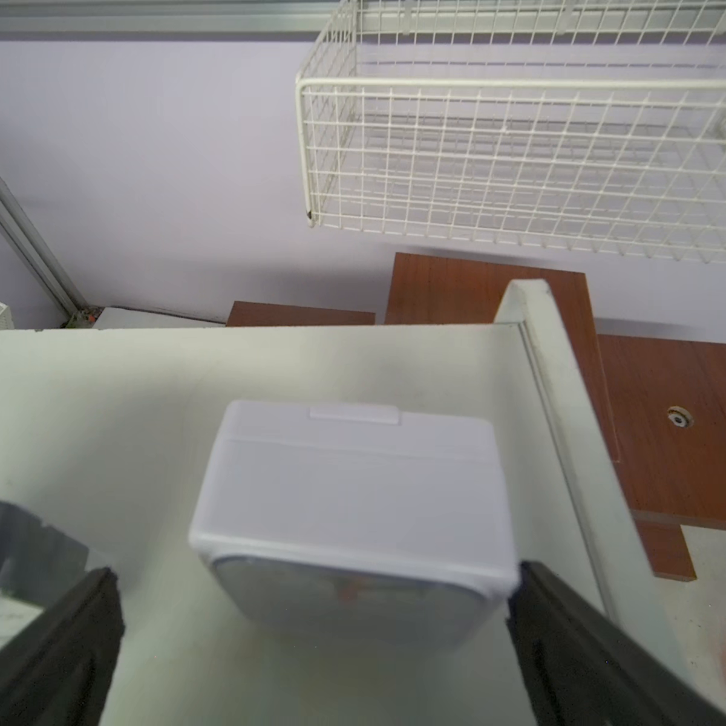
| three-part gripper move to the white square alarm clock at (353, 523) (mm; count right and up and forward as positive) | (+7, +30, -10) |
